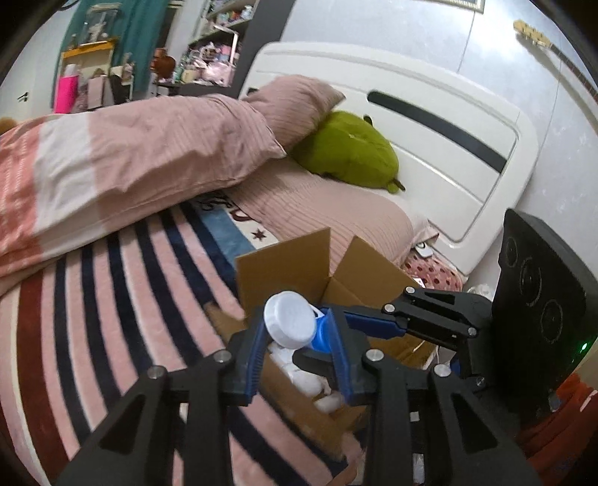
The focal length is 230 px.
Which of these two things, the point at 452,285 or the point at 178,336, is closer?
the point at 178,336

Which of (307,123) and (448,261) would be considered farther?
(448,261)

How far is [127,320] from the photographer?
269 mm

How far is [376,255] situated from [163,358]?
30.9cm

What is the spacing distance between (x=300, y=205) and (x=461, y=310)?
42.9cm

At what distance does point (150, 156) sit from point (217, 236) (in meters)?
0.230

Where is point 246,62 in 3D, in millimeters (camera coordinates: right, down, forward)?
(-315, -1172, 1022)

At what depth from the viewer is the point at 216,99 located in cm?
46.1

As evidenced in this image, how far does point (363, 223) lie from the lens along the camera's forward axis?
1.554ft

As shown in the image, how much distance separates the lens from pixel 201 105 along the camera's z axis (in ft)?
1.418

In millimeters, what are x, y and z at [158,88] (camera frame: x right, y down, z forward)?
(-1289, -1528, 1414)

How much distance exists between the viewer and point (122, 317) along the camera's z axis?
26.8cm

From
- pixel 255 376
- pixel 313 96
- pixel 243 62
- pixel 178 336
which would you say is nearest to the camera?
pixel 255 376

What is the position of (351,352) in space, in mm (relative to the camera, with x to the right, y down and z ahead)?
(20, 38, 79)

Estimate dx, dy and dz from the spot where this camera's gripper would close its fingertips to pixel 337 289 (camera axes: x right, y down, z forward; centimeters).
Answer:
(5.4, 1.5, 17.4)

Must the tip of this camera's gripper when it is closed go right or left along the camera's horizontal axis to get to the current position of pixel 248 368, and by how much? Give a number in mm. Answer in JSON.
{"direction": "left", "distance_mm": 17}

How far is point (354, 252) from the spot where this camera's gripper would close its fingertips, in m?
0.164

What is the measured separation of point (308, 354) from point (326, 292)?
0.699 ft

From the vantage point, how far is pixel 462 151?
1.657 feet

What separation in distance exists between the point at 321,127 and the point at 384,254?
0.421 metres

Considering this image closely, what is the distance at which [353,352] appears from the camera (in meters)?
0.080

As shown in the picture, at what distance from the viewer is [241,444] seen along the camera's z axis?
196 mm

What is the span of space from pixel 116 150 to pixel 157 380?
48.5 cm

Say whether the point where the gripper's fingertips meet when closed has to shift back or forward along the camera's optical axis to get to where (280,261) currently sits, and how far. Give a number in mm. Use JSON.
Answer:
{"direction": "forward", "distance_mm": 108}

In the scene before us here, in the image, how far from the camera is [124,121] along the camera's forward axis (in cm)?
35.4

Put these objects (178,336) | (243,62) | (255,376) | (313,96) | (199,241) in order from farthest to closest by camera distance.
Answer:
(243,62) → (313,96) → (199,241) → (178,336) → (255,376)
